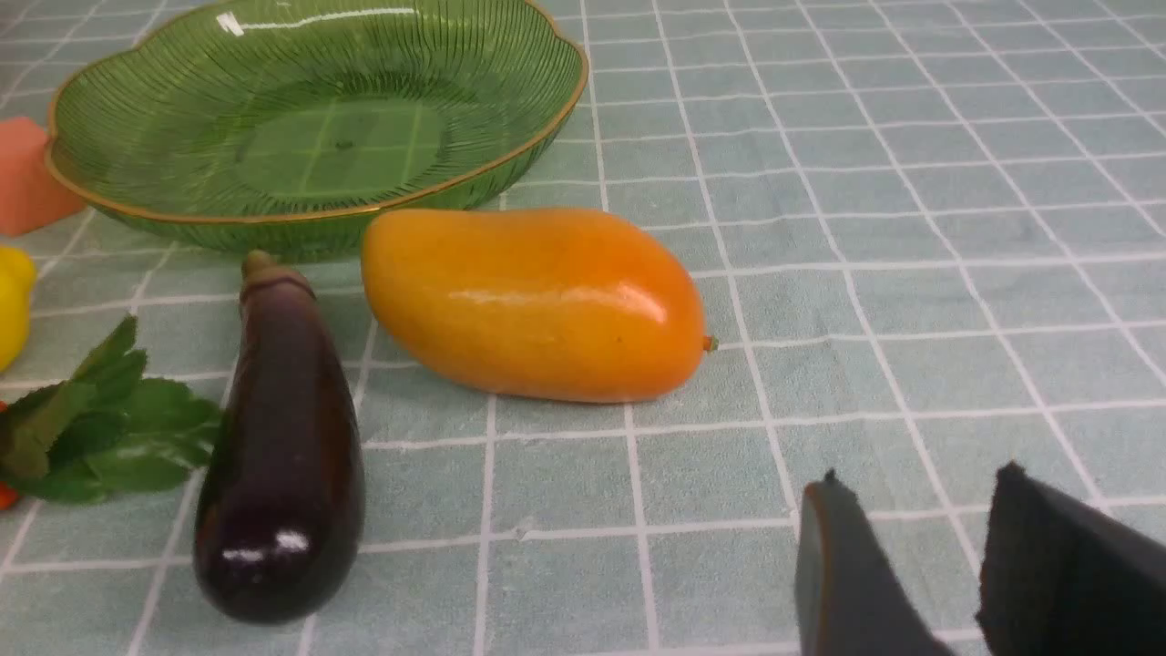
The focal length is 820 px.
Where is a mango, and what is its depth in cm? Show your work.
Pixel: (536, 302)
Edge pixels: (370, 305), (701, 305)
Size in the image = 701 - 370 = 331 px
Physical size ~ 10.9 cm
Distance = focal length * physical size / size in the image = 820 * 10.9 / 331 = 27.0 cm
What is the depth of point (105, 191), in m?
0.350
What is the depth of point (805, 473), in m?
0.269
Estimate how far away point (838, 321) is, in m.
0.321
